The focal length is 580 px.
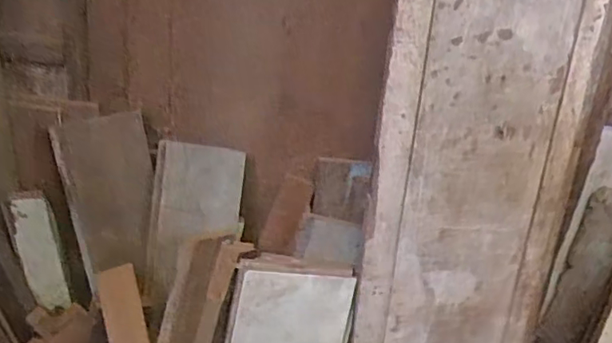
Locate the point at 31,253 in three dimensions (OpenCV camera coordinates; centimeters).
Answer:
(-54.8, 16.4, 118.5)

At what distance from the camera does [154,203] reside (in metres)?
1.17

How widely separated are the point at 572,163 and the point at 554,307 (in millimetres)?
476

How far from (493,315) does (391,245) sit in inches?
11.04

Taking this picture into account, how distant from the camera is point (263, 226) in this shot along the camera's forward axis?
1.31 metres

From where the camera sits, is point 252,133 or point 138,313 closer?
point 138,313

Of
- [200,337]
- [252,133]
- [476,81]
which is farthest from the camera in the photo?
[252,133]

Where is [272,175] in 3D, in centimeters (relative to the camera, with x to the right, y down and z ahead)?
(-7.3, 1.0, 129.3)

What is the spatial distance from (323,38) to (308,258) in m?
0.45

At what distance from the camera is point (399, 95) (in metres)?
1.03

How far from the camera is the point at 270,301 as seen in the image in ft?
3.81

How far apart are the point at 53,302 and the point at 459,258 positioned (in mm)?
831

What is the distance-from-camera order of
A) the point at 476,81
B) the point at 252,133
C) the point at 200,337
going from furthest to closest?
1. the point at 252,133
2. the point at 200,337
3. the point at 476,81

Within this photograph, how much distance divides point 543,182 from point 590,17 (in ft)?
1.00

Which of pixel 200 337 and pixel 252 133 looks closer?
pixel 200 337

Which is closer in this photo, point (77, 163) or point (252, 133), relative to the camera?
point (77, 163)

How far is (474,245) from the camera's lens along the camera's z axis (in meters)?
1.13

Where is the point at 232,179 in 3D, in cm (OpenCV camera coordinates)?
(-15.9, 1.7, 125.8)

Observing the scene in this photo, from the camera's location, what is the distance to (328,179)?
1270mm

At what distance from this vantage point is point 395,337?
121.7 cm

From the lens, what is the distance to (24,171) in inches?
44.90

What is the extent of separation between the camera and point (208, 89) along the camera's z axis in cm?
121.4

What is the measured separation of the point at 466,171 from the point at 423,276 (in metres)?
0.24
